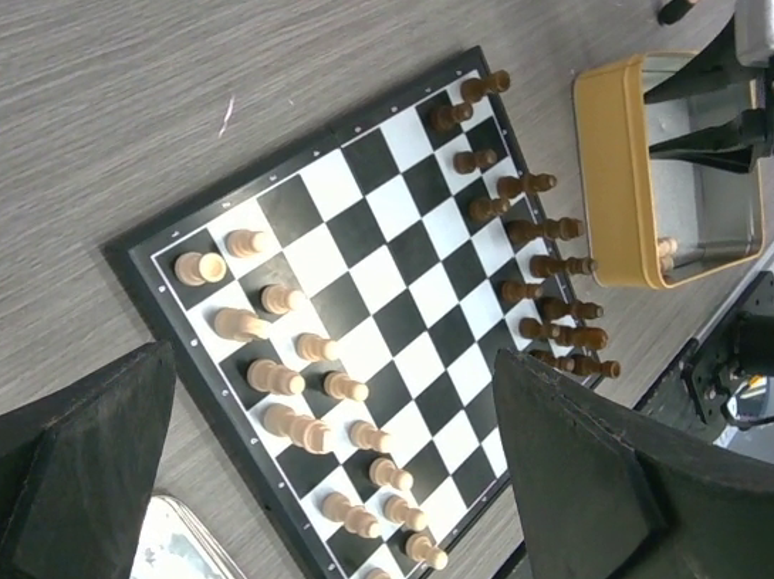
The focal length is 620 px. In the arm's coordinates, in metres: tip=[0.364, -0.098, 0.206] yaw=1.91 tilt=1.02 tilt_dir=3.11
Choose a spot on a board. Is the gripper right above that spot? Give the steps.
Board: at (361, 196)
Spot straight below the gripper: (139, 332)
Gap right in the image ≈ 0.124 m
Gap up in the image ≈ 0.079 m
Image right, in the arm's axes = (cos(yaw), sin(yaw)) = (cos(1.91), sin(1.91)) = (-0.333, 0.943)
Image up, in the arm's axes = (-sin(yaw), cos(yaw)) = (-0.943, -0.333)
Move = gap right · image right + gap up · image up = 0.124 · (-0.333, 0.943) + 0.079 · (-0.943, -0.333) = (-0.116, 0.091) m
Goal = tip + move = (0.364, -0.098) + (-0.116, 0.091) = (0.248, -0.007) m
Distance to move = √((-0.116)² + 0.091²) = 0.147 m
Lined up (within 0.02 m)? 0.147 ≥ 0.02, so no
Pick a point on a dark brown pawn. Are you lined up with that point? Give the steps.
Dark brown pawn: at (449, 117)
Spot straight below the gripper: (139, 332)
Gap right in the image ≈ 0.179 m
Gap up in the image ≈ 0.133 m
Image right, in the arm's axes = (cos(yaw), sin(yaw)) = (cos(1.91), sin(1.91)) = (-0.333, 0.943)
Image up, in the arm's axes = (-sin(yaw), cos(yaw)) = (-0.943, -0.333)
Move = gap right · image right + gap up · image up = 0.179 · (-0.333, 0.943) + 0.133 · (-0.943, -0.333) = (-0.185, 0.125) m
Goal = tip + move = (0.364, -0.098) + (-0.185, 0.125) = (0.179, 0.027) m
Distance to move = √((-0.185)² + 0.125²) = 0.223 m
Lined up (within 0.02 m)? 0.223 ≥ 0.02, so no
